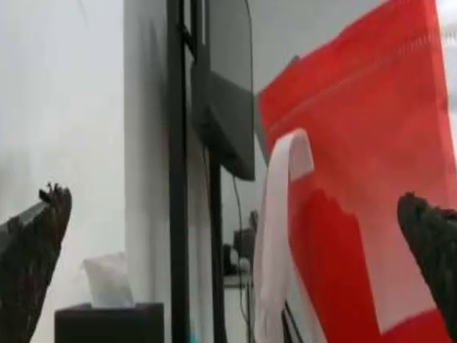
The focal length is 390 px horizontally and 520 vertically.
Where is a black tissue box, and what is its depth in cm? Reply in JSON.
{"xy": [99, 341], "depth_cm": 77.8}
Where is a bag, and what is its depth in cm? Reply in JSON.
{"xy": [444, 97], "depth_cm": 19.9}
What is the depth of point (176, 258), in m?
1.016
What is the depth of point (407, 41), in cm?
21.1
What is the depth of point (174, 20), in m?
1.027
